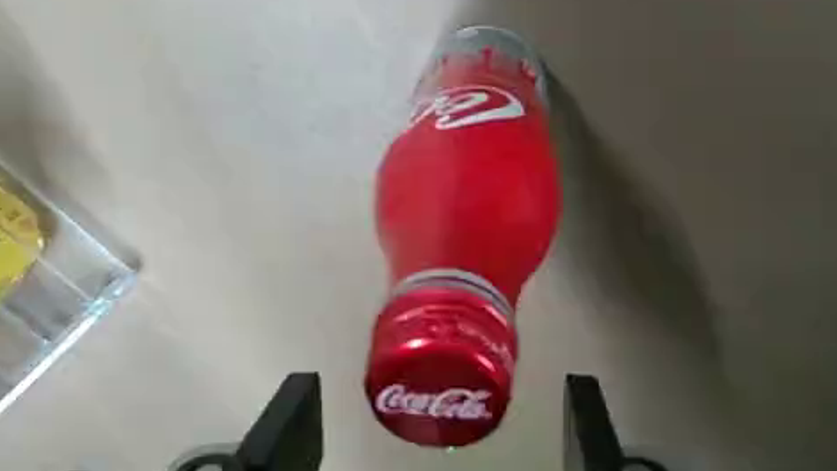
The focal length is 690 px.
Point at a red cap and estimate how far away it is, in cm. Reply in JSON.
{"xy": [445, 345], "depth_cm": 11.7}
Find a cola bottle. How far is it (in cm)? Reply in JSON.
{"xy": [468, 185], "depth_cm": 15.8}
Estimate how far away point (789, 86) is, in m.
0.283
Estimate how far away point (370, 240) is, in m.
0.327
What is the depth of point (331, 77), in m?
0.293
